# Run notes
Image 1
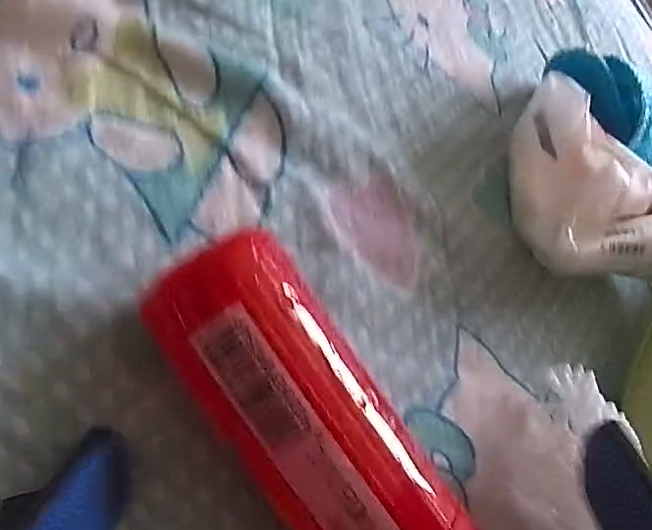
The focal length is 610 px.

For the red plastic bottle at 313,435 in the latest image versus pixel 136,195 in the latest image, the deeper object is pixel 136,195 in the latest image.
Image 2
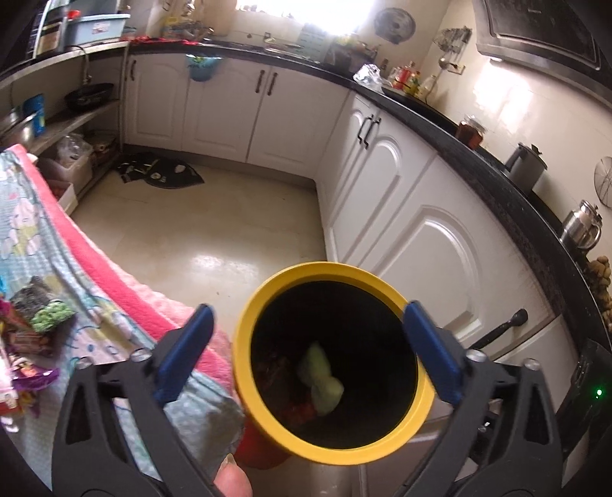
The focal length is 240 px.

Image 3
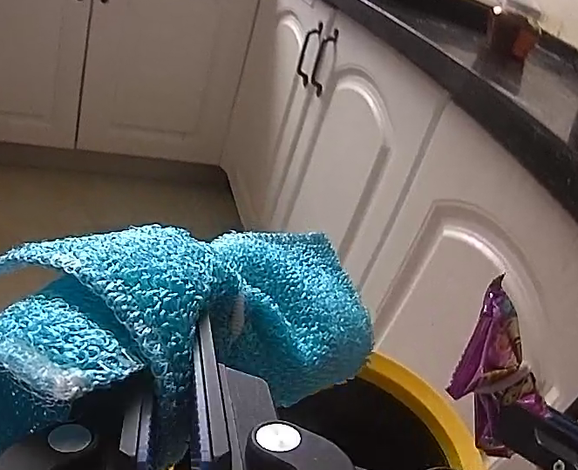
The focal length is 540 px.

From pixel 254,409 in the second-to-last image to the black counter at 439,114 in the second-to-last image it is 94.6 centimetres.
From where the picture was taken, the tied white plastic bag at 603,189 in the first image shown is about 18.3 centimetres away.
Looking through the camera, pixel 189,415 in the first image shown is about 12.6 centimetres away.
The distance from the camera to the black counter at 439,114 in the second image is 65.5 centimetres.
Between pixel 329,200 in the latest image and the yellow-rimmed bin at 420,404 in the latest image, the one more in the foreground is the yellow-rimmed bin at 420,404 in the latest image.
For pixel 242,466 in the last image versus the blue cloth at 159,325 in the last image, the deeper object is the blue cloth at 159,325 in the last image.
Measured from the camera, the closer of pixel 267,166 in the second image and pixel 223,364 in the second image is pixel 223,364 in the second image.
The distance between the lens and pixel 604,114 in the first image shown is 24.3 centimetres.
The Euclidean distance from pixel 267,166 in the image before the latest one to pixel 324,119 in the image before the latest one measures 43.2 centimetres.
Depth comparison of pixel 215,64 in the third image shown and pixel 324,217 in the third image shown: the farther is pixel 215,64 in the third image shown.
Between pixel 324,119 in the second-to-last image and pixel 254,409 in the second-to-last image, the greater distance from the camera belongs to pixel 324,119 in the second-to-last image.
